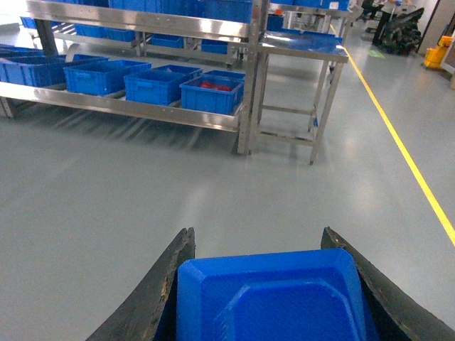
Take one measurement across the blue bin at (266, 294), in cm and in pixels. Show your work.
Real size: about 4.7 cm
Endpoints: (178, 294), (362, 294)
Size in pixels = 362 - 178 = 184 px
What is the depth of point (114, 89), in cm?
205.4
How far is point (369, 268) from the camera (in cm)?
7.3
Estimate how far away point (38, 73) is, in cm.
195.1
